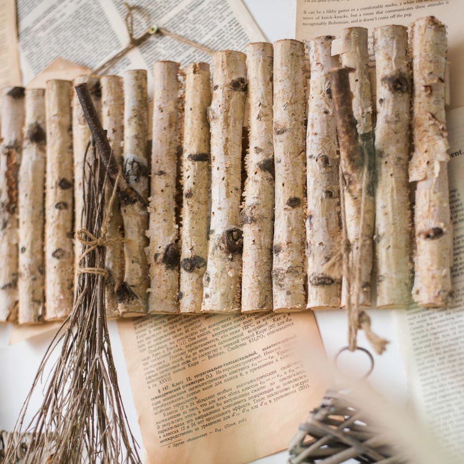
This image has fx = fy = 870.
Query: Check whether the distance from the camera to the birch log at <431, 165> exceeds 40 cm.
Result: yep
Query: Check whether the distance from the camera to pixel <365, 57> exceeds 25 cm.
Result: yep
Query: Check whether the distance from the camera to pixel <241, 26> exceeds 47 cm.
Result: yep
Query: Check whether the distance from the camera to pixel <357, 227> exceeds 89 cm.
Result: nope
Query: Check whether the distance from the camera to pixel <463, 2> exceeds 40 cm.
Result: yep
